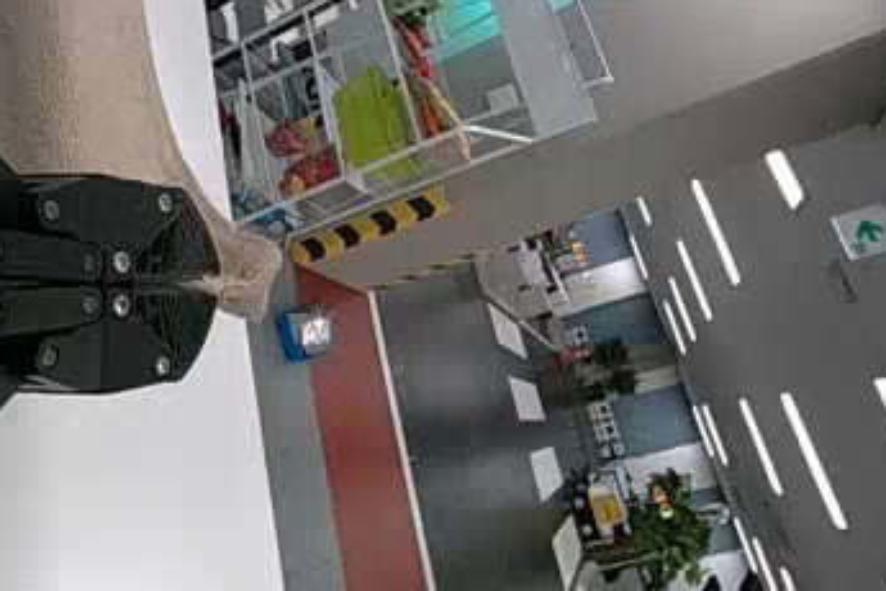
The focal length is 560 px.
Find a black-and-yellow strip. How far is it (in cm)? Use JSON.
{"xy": [412, 211], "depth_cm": 251.8}
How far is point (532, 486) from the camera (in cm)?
598.0
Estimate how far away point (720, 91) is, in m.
2.087
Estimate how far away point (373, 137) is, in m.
1.837
